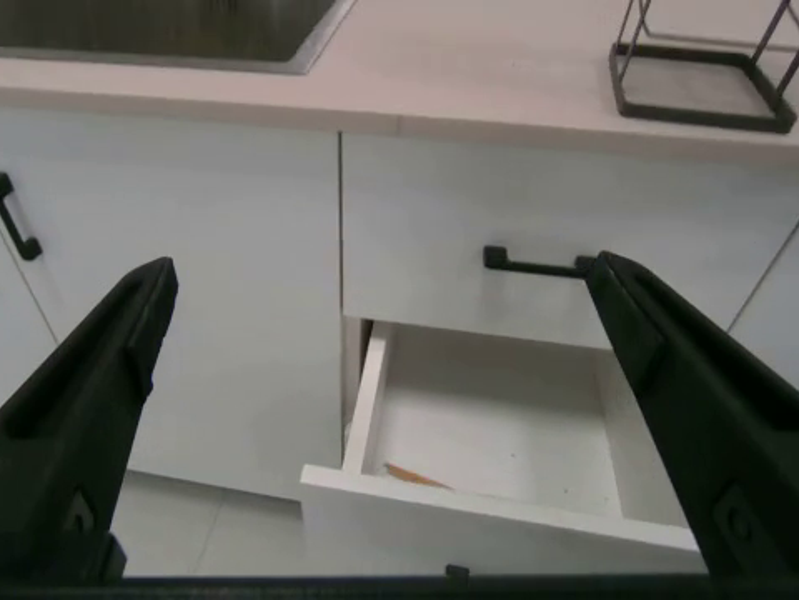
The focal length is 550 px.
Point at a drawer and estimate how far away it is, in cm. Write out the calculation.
Location: (443, 199)
Edge pixels: (343, 229), (767, 264)
Apparent size = sqrt((767 - 343)^2 + (264 - 229)^2) = 425 px
True size ≈ 36.3 cm
Distance = focal length * true size / apparent size = 550 * 36.3 / 425 = 47.0 cm
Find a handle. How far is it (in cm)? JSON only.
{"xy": [0, 185], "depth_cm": 52.6}
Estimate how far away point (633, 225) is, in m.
0.451
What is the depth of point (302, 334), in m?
0.603
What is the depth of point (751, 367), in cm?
8.8
